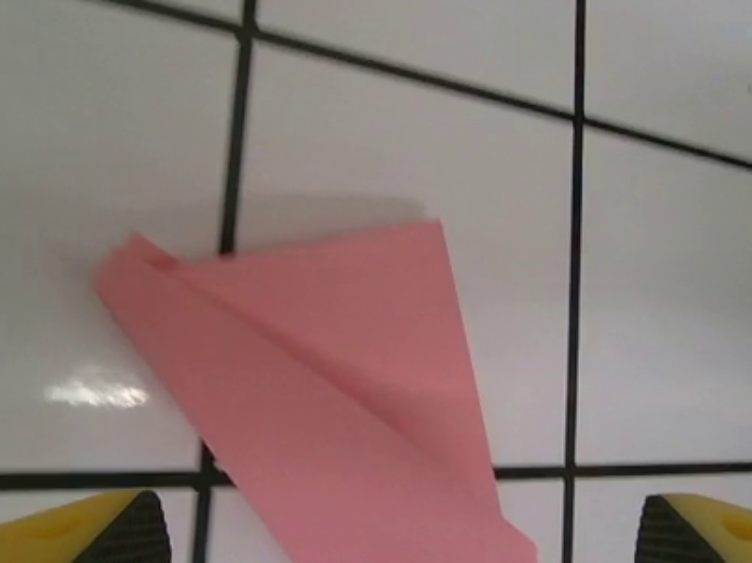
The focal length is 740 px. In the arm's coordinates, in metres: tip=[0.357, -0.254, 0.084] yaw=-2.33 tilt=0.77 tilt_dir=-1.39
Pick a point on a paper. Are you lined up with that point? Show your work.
Paper: at (314, 360)
Spot straight below the gripper: (228, 459)
Error right in the image: about 0.019 m
Error up in the image: about 0.021 m
Image right, in the arm's axes = (cos(yaw), sin(yaw)) = (cos(-2.33), sin(-2.33)) = (-0.688, -0.725)
Image up, in the arm's axes = (-sin(yaw), cos(yaw)) = (0.725, -0.688)
Move = error right * image right + error up * image up = 0.019 * (-0.688, -0.725) + 0.021 * (0.725, -0.688) = (0.002, -0.028) m
New position = tip + move = (0.357, -0.254) + (0.002, -0.028) = (0.359, -0.282) m
Length of the move = sqrt(0.002^2 + (-0.028)^2) = 0.028 m
Lined up (within 0.02 m)? 0.028 >= 0.02, so no
